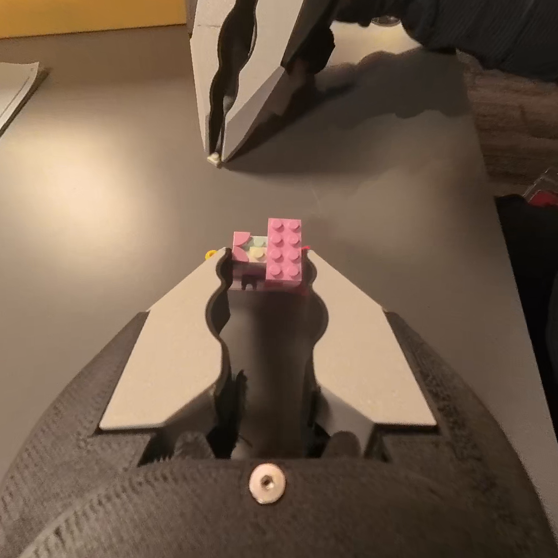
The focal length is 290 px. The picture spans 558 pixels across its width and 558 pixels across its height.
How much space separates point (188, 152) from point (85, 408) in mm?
184

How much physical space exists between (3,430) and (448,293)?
0.24 meters

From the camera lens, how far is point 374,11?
0.22 meters

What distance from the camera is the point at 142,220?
18.0 centimetres

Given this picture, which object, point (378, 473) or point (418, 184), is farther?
point (418, 184)

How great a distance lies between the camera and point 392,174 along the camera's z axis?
20.9cm

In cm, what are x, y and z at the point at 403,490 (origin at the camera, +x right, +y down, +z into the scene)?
(2.1, 3.5, 5.0)

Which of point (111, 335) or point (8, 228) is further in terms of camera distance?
point (8, 228)

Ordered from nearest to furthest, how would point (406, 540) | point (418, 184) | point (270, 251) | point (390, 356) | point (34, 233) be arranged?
point (406, 540), point (390, 356), point (270, 251), point (34, 233), point (418, 184)

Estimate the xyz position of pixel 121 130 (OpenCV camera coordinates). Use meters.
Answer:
(-0.113, -0.107, 0.209)

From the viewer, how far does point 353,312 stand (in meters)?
0.09

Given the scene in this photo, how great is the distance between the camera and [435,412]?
66mm

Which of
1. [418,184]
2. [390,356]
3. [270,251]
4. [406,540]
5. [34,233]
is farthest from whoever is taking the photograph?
[418,184]

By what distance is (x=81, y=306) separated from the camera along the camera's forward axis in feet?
0.51

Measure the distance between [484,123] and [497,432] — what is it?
1563 mm

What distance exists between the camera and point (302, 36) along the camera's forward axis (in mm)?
162

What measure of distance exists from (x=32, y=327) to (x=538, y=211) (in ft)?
1.44

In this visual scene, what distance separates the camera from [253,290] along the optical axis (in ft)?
0.52

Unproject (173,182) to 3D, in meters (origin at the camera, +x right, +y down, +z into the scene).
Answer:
(-0.070, -0.064, 0.193)

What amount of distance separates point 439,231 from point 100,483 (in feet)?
0.67

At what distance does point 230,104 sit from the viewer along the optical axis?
22.4 cm

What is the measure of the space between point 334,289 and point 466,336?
10.5 cm
